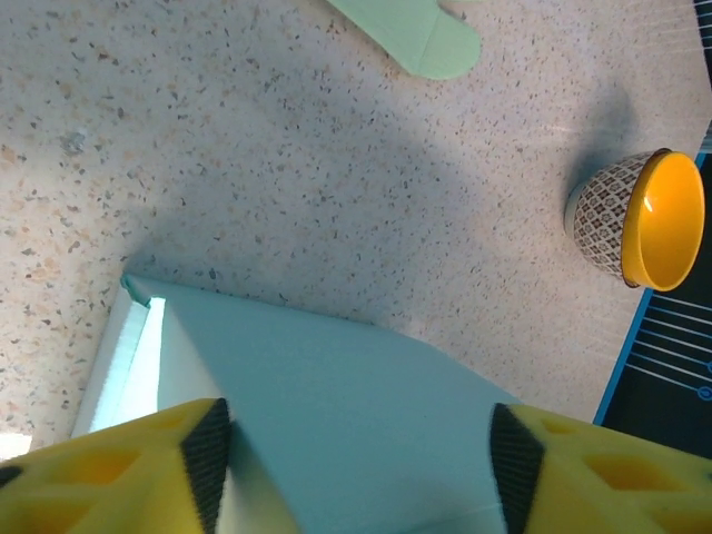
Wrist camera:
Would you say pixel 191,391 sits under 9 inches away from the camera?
Yes.
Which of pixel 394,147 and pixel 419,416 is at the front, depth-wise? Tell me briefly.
Pixel 419,416 is the nearer one.
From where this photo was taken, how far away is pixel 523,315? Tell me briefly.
It's roughly 15.1 inches from the lens.
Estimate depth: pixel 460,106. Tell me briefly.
Maybe 10.6 inches.
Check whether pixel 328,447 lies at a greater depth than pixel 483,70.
No.
